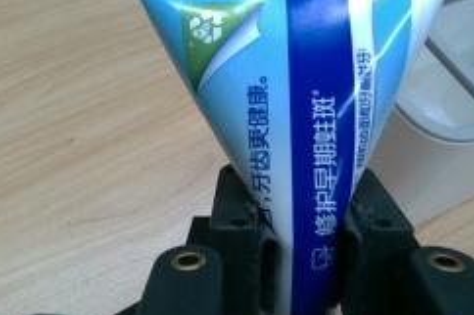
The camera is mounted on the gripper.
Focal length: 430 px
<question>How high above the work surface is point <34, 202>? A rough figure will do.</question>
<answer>0.00 metres.</answer>
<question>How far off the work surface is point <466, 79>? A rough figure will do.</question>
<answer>0.11 metres.</answer>
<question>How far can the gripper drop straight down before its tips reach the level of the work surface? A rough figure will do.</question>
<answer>0.14 metres.</answer>
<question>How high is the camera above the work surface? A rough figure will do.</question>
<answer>0.24 metres.</answer>
